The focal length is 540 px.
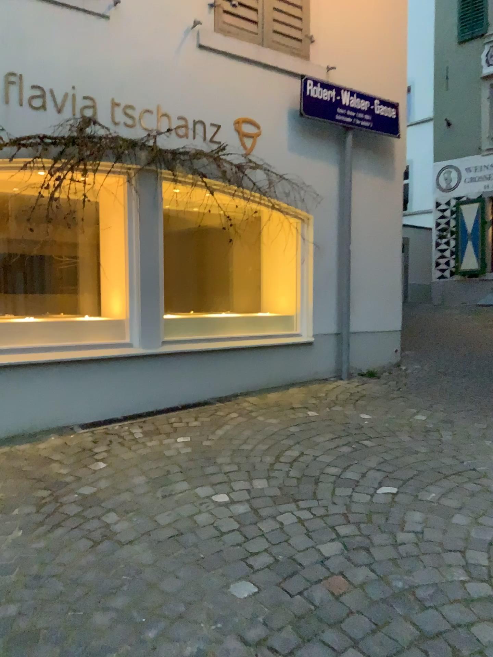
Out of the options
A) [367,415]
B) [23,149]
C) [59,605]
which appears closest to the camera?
[59,605]

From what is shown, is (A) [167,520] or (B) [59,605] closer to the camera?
(B) [59,605]

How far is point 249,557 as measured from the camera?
218 cm

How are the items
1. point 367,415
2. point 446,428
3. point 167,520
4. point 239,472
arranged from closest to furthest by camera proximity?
point 167,520
point 239,472
point 446,428
point 367,415

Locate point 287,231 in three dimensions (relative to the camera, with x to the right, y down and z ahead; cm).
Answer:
(37, -79, 479)

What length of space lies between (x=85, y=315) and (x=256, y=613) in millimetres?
2695

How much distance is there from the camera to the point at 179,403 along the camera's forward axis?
4.24m

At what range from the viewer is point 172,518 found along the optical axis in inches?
97.9

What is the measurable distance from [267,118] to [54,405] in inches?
115

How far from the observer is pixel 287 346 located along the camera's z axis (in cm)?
489

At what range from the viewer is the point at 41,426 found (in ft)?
12.1

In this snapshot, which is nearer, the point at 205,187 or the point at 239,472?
the point at 239,472

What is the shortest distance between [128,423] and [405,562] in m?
2.18

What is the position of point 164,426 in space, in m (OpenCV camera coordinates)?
(-0.55, 0.71, 3.68)

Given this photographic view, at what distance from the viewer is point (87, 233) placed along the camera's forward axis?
383cm

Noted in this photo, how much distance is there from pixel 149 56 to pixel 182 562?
347 centimetres

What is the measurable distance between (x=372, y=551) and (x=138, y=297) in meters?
2.59

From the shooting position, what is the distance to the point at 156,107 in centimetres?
405

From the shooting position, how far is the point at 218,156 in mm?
4355

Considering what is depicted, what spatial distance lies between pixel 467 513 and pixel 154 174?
3068 mm

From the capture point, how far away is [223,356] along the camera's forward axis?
453cm

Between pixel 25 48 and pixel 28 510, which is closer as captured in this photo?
pixel 28 510

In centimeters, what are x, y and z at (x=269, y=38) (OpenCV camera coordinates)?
(21, -240, 463)
